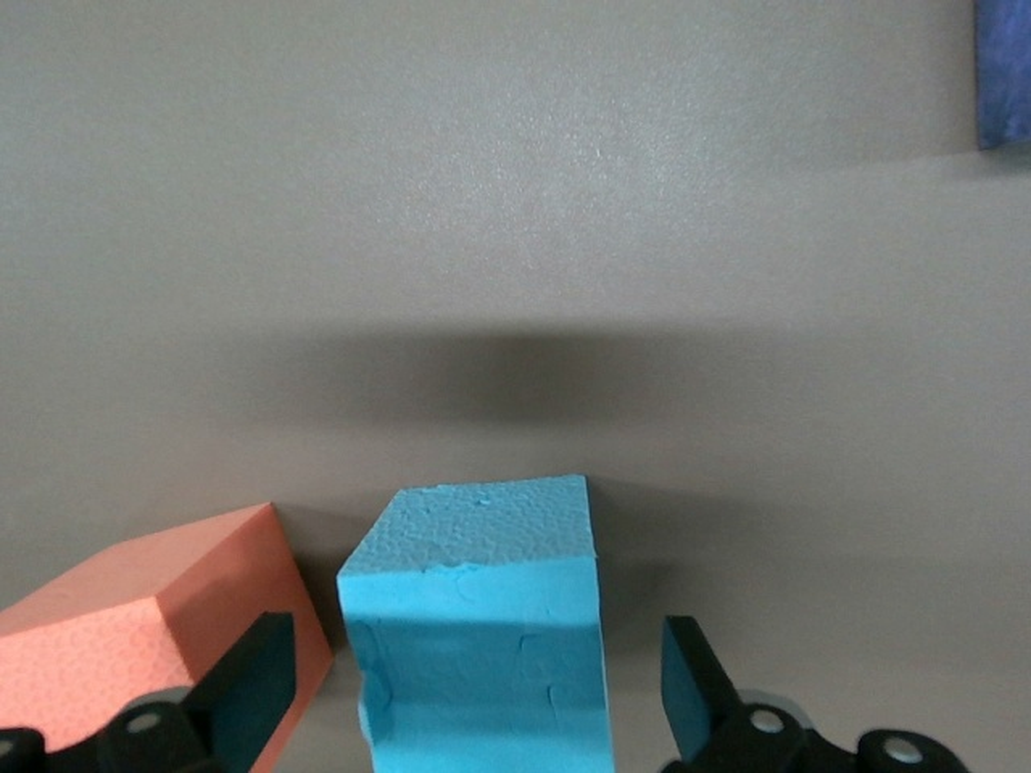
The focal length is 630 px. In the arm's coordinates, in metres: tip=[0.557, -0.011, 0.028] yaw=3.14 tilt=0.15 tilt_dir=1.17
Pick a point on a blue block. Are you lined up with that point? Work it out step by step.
Blue block: pixel (471, 583)
Where the gripper would land: (481, 629)
Offset right in the image ≈ 0.001 m
Offset up in the image ≈ 0.026 m
Image right, in the arm's axes = (cos(yaw), sin(yaw)) = (cos(3.14), sin(3.14)) = (-1.000, 0.002)
Image up, in the arm's axes = (-sin(yaw), cos(yaw)) = (-0.002, -1.000)
Move = offset right × image right + offset up × image up = 0.001 × (-1.000, 0.002) + 0.026 × (-0.002, -1.000) = (-0.001, -0.026) m
Target = tip + move = (0.557, -0.011) + (-0.001, -0.026) = (0.556, -0.037) m
Length of the move = √((-0.001)² + (-0.026)²) = 0.026 m
Lined up (within 0.02 m)? 0.026 ≥ 0.02, so no
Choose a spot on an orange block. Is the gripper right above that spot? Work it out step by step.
Orange block: pixel (134, 624)
Where the gripper would land: (481, 629)
Offset right in the image ≈ -0.077 m
Offset up in the image ≈ 0.016 m
Image right, in the arm's axes = (cos(yaw), sin(yaw)) = (cos(3.14), sin(3.14)) = (-1.000, 0.002)
Image up, in the arm's axes = (-sin(yaw), cos(yaw)) = (-0.002, -1.000)
Move = offset right × image right + offset up × image up = -0.077 × (-1.000, 0.002) + 0.016 × (-0.002, -1.000) = (0.077, -0.016) m
Target = tip + move = (0.557, -0.011) + (0.077, -0.016) = (0.634, -0.027) m
Length of the move = √(0.077² + (-0.016)²) = 0.079 m
Lined up (within 0.02 m)? 0.079 ≥ 0.02, so no
